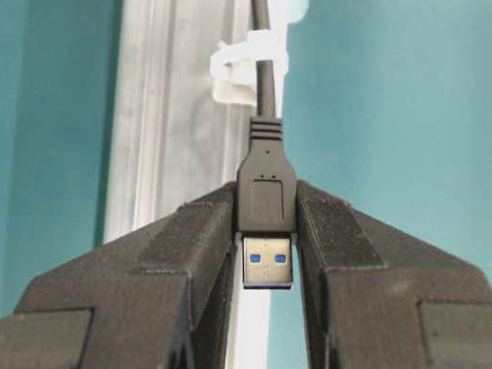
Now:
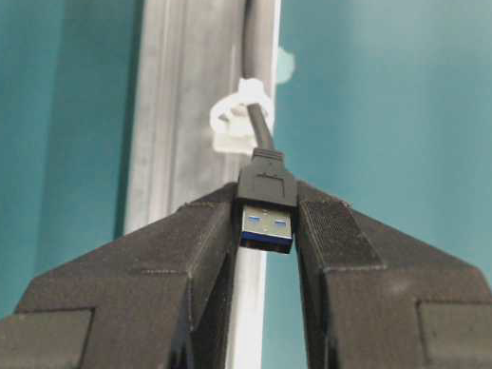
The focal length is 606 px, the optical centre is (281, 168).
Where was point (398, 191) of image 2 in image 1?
[428, 151]
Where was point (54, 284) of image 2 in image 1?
on the gripper
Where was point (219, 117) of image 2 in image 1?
[221, 64]
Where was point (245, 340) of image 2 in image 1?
[251, 324]
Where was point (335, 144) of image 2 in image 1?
[356, 95]
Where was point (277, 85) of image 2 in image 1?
[290, 24]
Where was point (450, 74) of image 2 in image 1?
[491, 14]
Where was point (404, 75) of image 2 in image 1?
[437, 15]
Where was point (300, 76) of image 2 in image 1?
[315, 14]
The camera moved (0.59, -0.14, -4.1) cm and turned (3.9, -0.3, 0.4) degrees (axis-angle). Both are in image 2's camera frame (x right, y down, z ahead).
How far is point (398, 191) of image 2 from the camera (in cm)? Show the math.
In image 1: (428, 151)
Lens distortion: small
Without the rotation = (428, 151) rotated by (-3.9, 0.3, -0.4) degrees = (431, 191)
Shift in x = 431 - 398 = 33 px
Pixels from centre = 431 - 281 = 150 px
Depth = (focal length * move right - pixels from centre * move ahead) / shift = (606 * 0.59 - 150 * (-4.1)) / 33 = (357.54 - (-615)) / 33 = 972.54 / 33 = 29.5 cm
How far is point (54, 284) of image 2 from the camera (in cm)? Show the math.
In image 1: it moves with the camera, so can't triangulate
Depth by eye ~ 8.0 cm
